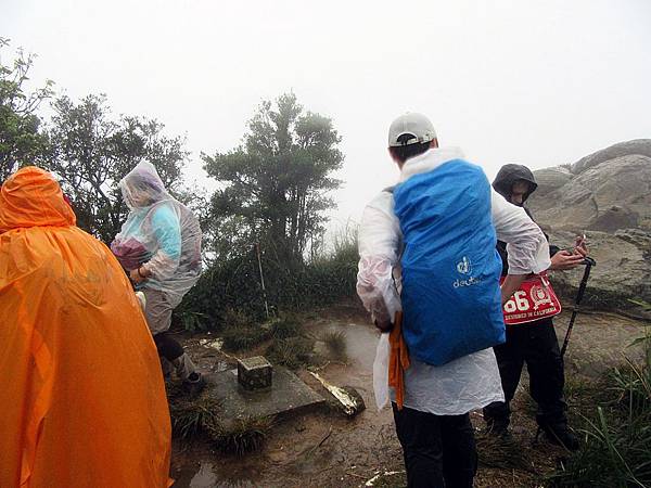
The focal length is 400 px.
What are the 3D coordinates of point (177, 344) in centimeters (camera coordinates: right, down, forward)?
(-123, 83, 334)

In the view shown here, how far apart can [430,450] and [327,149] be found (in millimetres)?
5786

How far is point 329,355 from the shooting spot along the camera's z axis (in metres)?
4.75

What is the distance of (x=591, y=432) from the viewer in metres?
2.13

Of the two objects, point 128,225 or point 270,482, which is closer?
point 270,482

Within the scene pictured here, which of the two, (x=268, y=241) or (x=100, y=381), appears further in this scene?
(x=268, y=241)

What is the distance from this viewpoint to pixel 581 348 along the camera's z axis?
3.71 meters

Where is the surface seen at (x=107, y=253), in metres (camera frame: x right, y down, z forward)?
(-1.06, 0.04, 1.96)

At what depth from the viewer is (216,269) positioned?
5.88 metres

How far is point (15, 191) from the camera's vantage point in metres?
1.78

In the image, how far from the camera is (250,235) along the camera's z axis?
20.4 ft

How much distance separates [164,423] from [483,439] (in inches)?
76.0

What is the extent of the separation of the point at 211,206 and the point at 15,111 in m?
2.67

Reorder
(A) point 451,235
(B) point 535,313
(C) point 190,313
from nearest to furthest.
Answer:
(A) point 451,235 < (B) point 535,313 < (C) point 190,313

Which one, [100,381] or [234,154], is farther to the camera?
[234,154]

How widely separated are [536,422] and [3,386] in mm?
3117

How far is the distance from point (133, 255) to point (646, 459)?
3341mm

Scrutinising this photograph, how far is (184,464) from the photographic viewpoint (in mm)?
2771

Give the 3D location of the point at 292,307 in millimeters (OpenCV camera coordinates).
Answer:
(-498, 955, 6066)

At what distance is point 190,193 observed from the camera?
243 inches

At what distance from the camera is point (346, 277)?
21.1 ft

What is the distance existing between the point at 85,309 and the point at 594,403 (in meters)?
3.31

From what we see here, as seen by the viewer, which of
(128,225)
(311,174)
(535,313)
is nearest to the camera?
(535,313)
